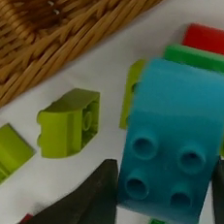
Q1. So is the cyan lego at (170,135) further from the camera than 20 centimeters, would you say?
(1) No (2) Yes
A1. 1

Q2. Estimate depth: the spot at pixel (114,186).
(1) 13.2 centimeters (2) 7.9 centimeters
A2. 1

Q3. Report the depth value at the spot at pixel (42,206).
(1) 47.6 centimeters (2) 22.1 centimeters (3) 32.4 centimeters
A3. 3

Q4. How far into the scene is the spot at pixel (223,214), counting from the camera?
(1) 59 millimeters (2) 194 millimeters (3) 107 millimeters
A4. 3

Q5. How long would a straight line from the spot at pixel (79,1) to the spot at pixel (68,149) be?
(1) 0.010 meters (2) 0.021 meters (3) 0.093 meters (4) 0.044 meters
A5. 3

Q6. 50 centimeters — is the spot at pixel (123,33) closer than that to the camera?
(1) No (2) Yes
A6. 2

